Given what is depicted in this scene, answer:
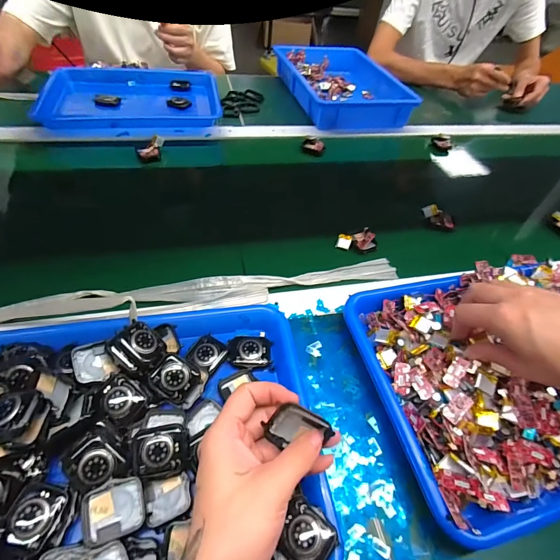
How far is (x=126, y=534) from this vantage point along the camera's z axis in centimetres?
24.9

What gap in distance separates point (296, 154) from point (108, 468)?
0.60m

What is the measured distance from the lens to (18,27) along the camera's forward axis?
649 mm

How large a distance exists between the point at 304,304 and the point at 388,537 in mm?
241

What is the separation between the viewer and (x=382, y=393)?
333mm

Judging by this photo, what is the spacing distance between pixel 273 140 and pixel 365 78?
410 millimetres

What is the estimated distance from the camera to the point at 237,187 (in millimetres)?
1185

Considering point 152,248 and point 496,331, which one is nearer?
point 496,331

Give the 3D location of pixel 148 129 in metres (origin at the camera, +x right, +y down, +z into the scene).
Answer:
(-0.249, -0.285, 0.643)

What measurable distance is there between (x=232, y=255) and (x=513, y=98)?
3.128 feet

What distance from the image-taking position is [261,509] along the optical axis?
198 mm

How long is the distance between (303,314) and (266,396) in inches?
6.66

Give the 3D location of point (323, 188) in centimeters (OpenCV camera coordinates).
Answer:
(16.5, -34.9, 129.9)

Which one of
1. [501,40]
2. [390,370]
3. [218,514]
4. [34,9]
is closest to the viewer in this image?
[218,514]

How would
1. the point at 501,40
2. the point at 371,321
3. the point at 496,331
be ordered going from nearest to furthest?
the point at 496,331, the point at 371,321, the point at 501,40

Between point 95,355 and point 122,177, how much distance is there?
785 mm

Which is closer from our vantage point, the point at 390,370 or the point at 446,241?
the point at 390,370

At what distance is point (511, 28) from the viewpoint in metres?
1.01

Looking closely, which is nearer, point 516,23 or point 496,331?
point 496,331

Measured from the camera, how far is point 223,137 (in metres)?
0.67

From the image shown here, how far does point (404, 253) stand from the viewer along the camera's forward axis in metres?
1.43

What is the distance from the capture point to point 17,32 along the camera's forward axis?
63.1 cm

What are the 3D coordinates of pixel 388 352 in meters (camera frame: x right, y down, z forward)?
(0.118, 0.079, 0.366)
